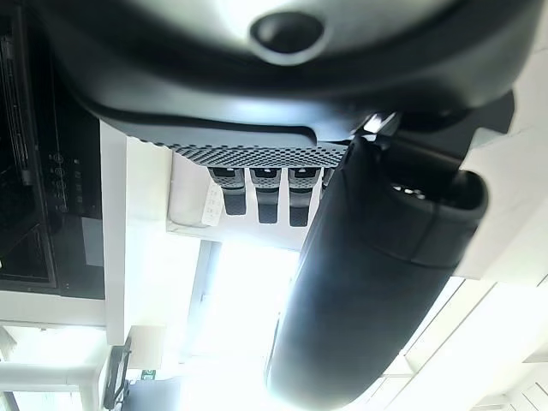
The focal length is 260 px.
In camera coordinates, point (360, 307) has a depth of 6 centimeters.
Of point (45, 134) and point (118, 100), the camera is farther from point (45, 134).
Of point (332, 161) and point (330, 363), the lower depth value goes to point (330, 363).
